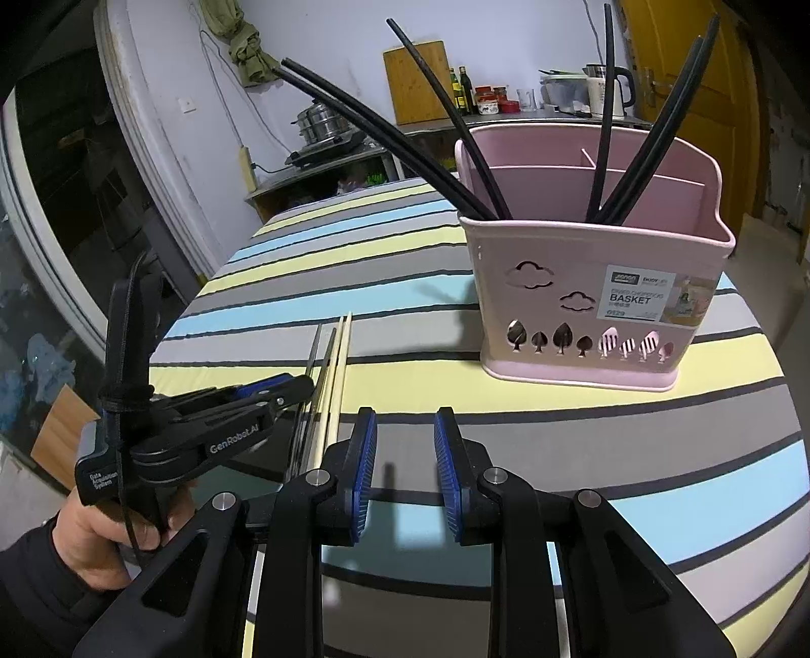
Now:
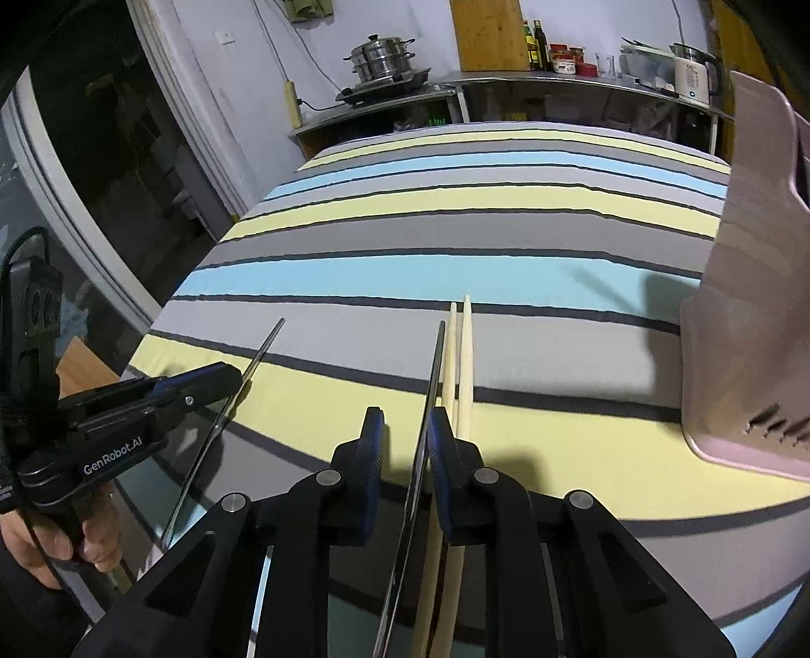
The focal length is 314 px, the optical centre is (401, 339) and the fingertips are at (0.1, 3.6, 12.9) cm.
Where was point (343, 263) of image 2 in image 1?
[285, 303]
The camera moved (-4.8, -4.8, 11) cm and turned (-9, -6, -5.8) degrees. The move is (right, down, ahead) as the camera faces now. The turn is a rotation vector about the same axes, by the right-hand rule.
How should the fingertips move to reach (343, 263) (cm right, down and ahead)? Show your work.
In image 1: (285, 303)
Lens distortion: too large to triangulate
Estimated depth ≈ 22.8 cm
Right of the camera ≈ -4.3 cm
Down from the camera ≈ -5.8 cm
From the fingertips = (right, down, depth) - fingertips = (-4.3, -5.8, 22.8) - (0.1, 3.6, 12.9) = (-4.4, -9.4, 9.9) cm
Between the fingers? no
